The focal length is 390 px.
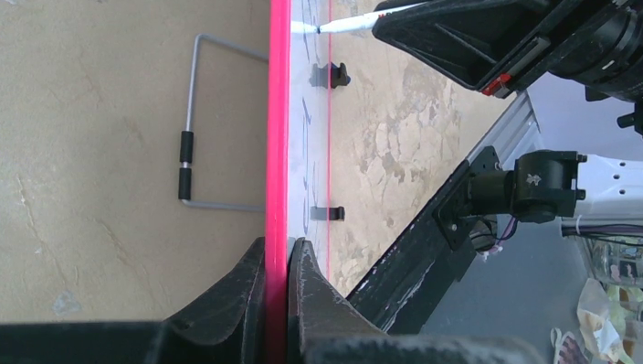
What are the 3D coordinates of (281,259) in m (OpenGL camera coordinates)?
(-0.011, -0.021, -0.105)

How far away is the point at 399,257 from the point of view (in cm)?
49.3

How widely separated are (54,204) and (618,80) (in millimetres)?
392

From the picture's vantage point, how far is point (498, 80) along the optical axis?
0.843 feet

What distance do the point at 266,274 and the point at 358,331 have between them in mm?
37

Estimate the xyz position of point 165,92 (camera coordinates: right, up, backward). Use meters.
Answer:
(-0.130, 0.074, -0.320)

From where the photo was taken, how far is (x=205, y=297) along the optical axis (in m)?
0.091

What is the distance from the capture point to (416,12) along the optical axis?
23.4cm

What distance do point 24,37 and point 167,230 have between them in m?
0.169

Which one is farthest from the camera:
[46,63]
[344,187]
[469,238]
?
[469,238]

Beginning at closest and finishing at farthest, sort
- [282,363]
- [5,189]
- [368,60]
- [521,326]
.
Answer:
[282,363]
[5,189]
[368,60]
[521,326]

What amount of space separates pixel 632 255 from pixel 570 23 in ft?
2.666

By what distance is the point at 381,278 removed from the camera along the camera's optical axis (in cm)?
46.9

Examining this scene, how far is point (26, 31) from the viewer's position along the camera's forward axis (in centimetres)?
26.0

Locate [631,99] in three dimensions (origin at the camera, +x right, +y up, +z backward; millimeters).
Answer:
(224, 60, -292)

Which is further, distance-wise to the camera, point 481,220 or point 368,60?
point 481,220

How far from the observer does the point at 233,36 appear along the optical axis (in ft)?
1.201

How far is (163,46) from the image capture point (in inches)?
12.68

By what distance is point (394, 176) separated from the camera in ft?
1.659

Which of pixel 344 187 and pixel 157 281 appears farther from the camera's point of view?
pixel 344 187

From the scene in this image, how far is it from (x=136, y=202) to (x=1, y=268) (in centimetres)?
9.4

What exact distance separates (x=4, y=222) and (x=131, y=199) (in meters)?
0.081

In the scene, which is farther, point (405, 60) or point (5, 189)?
point (405, 60)
